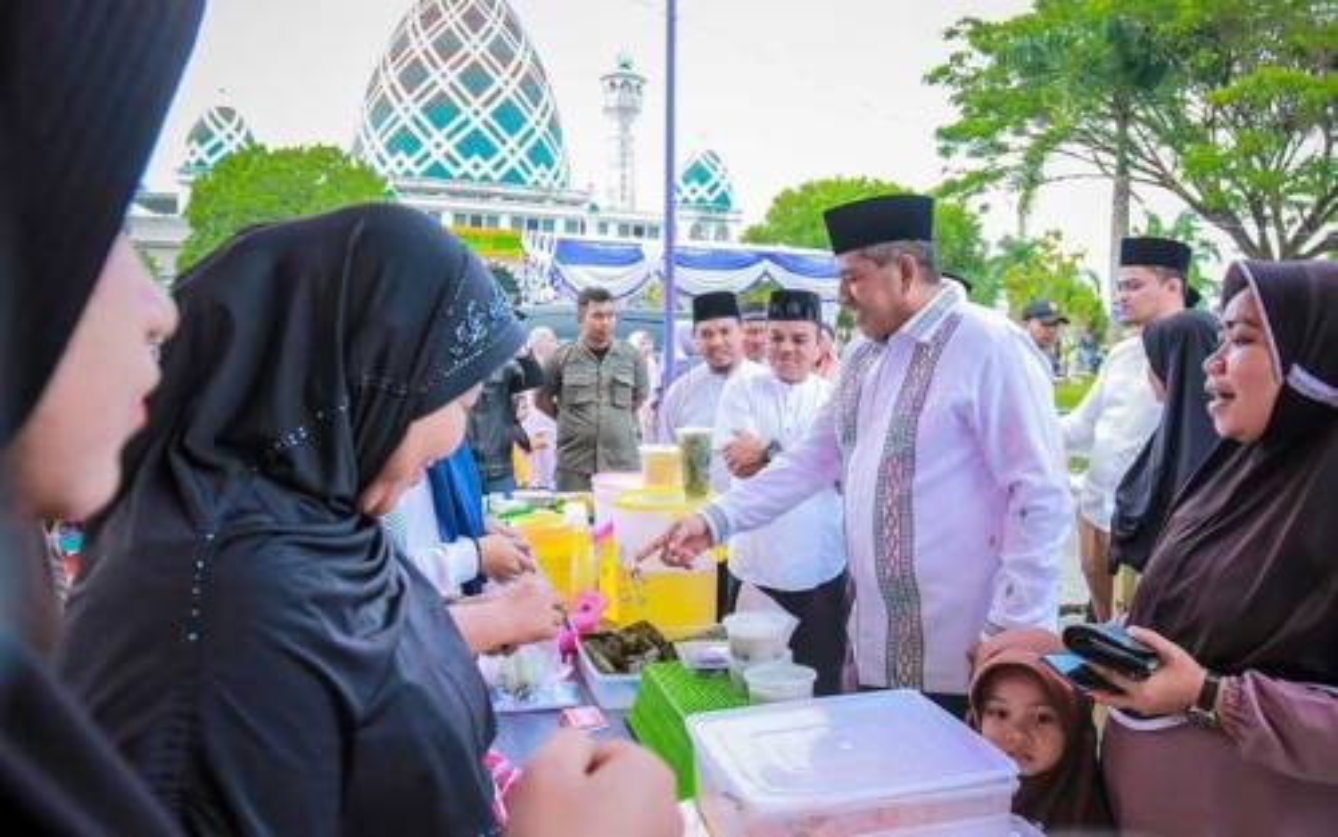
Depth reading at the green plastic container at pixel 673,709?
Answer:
~1.75 meters
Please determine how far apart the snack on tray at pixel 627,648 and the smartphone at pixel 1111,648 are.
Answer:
~0.88 meters
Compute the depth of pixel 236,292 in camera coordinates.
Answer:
~1.25 meters
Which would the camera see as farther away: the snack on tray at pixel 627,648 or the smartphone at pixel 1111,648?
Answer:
the snack on tray
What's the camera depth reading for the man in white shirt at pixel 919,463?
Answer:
~2.19 meters
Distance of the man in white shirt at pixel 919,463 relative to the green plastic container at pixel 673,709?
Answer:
~0.72 meters
